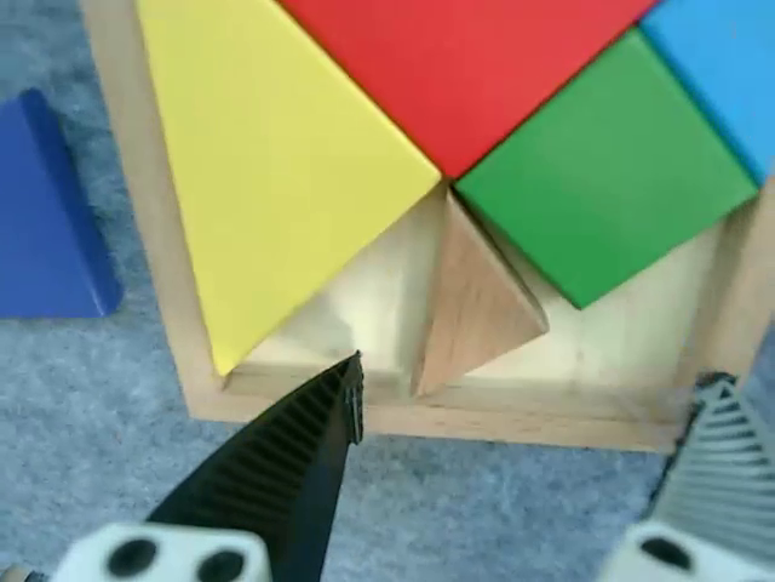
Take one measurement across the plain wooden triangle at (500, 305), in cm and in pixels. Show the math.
Real size ≈ 2.2 cm
Edges: (431, 293), (544, 314)
Size in the image = √((544 − 431)² + (314 − 293)²) = 115 px
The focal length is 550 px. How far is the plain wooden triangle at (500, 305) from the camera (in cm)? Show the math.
Distance from the camera = focal length × real size / size in the image = 550 × 2.2 / 115 = 10.5 cm
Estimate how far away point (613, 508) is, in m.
0.14
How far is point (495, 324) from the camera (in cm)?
10.7
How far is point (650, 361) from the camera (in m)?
0.12
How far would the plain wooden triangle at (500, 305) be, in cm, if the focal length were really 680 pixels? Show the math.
Distance from the camera = focal length × real size / size in the image = 680 × 2.2 / 115 = 13.0 cm
